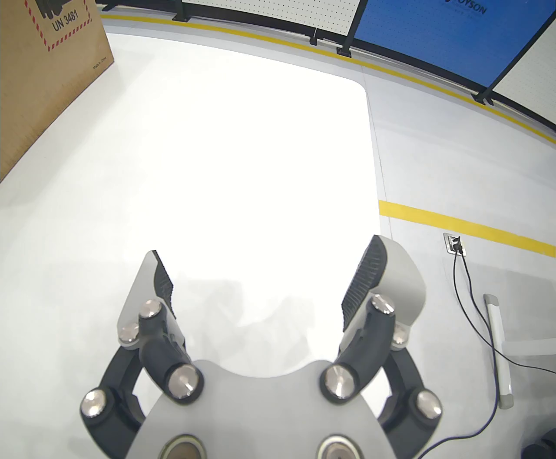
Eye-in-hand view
What depth would a depth sensor at the camera report for point [400, 229]? Answer: That's 106.7 centimeters.
What depth does the camera see point [335, 209] at? Answer: Its depth is about 24.7 centimeters.
depth check: point [444, 229] vs point [66, 153], which is farther Answer: Point [444, 229], I'd say.
how far away is point [404, 210] from the camera in this shot Answer: About 114.6 centimeters.
